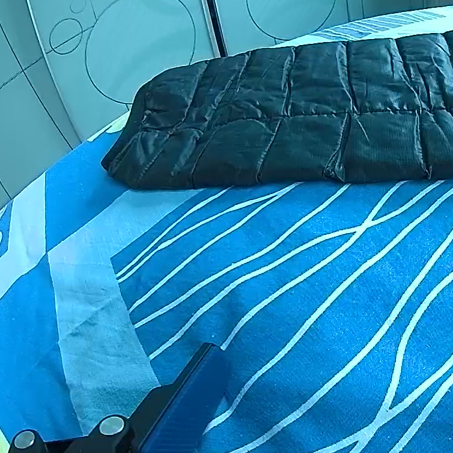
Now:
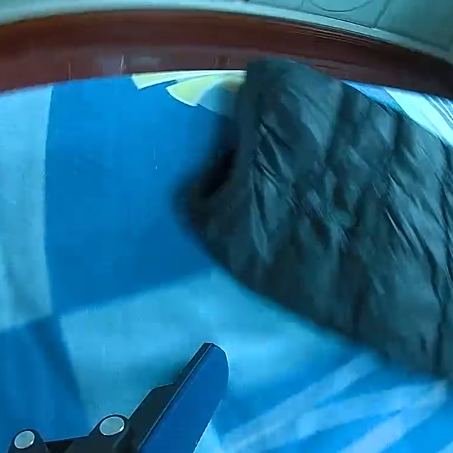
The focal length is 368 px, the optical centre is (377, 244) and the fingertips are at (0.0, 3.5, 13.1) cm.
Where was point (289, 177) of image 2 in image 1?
[168, 125]
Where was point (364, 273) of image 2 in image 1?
[209, 143]
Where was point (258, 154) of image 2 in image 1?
[144, 124]
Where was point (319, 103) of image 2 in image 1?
[185, 78]
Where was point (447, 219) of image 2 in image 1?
[291, 85]
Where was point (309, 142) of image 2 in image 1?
[177, 100]
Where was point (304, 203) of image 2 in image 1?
[173, 130]
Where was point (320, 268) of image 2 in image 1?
[178, 155]
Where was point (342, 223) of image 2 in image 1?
[198, 127]
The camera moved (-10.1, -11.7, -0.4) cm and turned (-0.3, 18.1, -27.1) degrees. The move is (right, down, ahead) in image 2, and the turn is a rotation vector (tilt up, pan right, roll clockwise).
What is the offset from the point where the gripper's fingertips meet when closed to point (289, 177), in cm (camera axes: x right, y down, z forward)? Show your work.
In image 1: (168, 125)
Lens distortion: too large to triangulate
Estimated depth: about 15.7 cm
Right of the camera: about -3.9 cm
Down from the camera: about -2.9 cm
Offset = (right, down, depth) - fingertips = (-3.9, -2.9, 15.7) - (0.0, 3.5, 13.1) = (-3.9, -6.4, 2.6) cm
Between the fingers? no
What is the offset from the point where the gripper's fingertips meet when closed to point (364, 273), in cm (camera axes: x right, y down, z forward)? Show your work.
In image 1: (209, 143)
Lens distortion: too large to triangulate
Estimated depth: about 15.2 cm
Right of the camera = (x - centre x) * depth / focal length = (364 - 377) * 15.2 / 368 = -0.5 cm
Down from the camera = (y - centre y) * depth / focal length = (273 - 244) * 15.2 / 368 = 1.2 cm
Offset = (right, down, depth) - fingertips = (-0.5, 1.2, 15.2) - (0.0, 3.5, 13.1) = (-0.5, -2.3, 2.1) cm
Between the fingers? no
